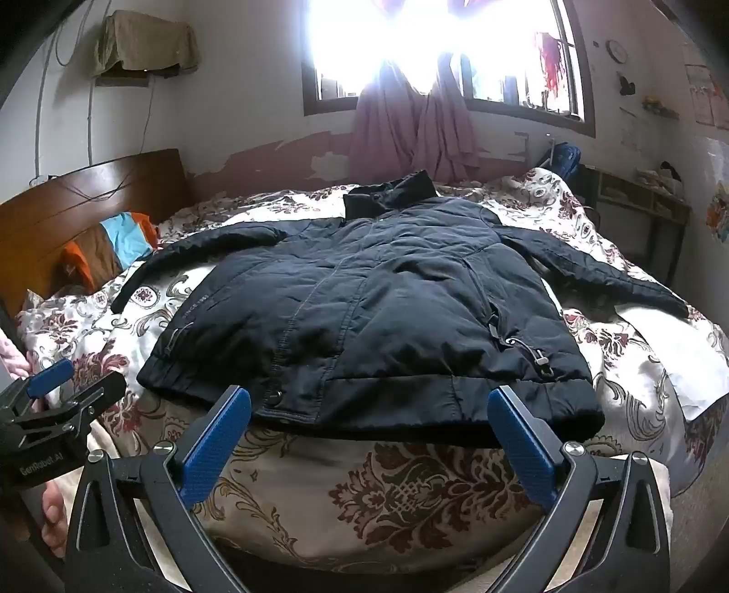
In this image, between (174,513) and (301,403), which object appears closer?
(174,513)

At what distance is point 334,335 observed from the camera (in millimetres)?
255

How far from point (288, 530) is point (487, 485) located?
19.3 centimetres

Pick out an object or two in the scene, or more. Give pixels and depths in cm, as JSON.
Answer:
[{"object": "jacket", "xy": [364, 310], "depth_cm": 28.0}, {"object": "bed", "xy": [409, 492], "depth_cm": 20.7}]

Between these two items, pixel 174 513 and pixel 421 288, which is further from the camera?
pixel 421 288

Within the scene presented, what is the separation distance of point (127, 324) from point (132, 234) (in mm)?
870

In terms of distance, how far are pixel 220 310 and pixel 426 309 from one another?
225 millimetres

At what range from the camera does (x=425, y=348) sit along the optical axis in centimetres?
20.8

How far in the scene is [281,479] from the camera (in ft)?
0.724

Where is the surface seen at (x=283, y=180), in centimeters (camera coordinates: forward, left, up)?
(146.5, 47.5, 74.0)

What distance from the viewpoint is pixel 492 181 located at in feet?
4.165

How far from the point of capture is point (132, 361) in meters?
0.296

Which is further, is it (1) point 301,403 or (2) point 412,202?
(2) point 412,202

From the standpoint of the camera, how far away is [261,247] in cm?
52.0

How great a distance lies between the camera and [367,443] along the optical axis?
8.95 inches

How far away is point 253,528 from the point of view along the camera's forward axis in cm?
20.2

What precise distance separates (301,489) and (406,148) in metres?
1.484

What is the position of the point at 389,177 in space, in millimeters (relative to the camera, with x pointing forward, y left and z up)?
(1367, -128, 689)
